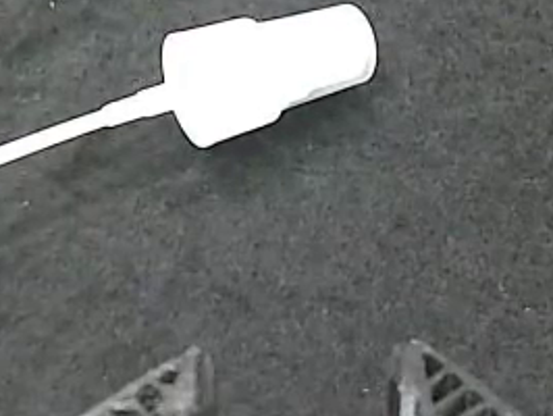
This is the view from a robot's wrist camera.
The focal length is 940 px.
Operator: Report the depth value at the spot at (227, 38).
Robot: Approximately 0.188 m.
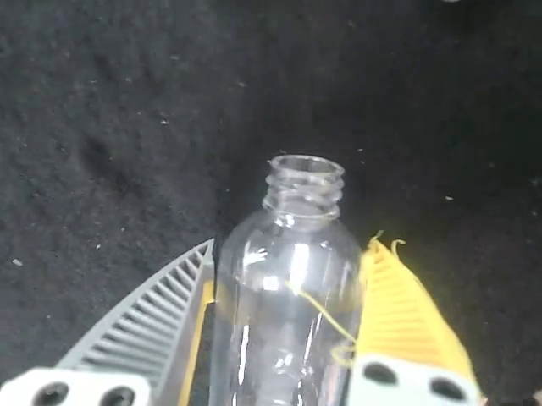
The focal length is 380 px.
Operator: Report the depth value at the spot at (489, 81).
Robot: Approximately 0.106 m.
